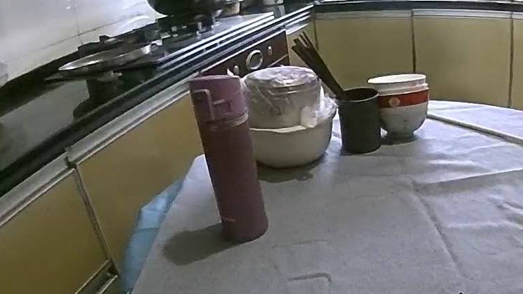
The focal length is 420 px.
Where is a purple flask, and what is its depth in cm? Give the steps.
Location: (229, 158)
Endpoints: (206, 163), (252, 152)
Span in the image = sqrt((252 - 206)**2 + (163 - 152)**2) = 47 px
True span ~ 5.9 cm
Distance = focal length * true span / span in the image = 420 * 5.9 / 47 = 52.7 cm
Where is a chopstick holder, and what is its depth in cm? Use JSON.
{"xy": [360, 120], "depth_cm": 73.9}
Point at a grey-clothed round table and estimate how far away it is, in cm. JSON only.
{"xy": [431, 261], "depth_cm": 47.9}
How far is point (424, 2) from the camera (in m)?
1.563
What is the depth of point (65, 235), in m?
0.604
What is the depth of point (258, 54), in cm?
123.4
